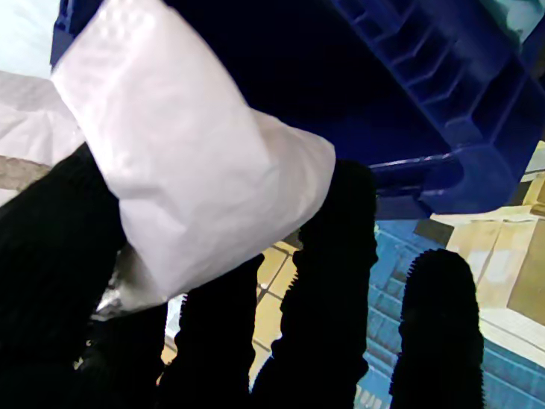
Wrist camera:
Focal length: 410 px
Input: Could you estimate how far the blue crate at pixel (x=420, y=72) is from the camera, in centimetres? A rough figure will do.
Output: It's about 14 centimetres away.
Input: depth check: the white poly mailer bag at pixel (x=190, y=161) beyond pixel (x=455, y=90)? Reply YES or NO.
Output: NO
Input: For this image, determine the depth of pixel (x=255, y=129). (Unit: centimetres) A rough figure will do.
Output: Close to 8 centimetres.
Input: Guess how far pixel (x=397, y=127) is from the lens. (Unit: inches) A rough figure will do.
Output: That's 8 inches.
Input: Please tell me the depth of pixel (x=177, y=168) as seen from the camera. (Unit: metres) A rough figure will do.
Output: I'd estimate 0.08 metres.
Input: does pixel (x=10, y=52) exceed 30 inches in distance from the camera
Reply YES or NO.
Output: NO
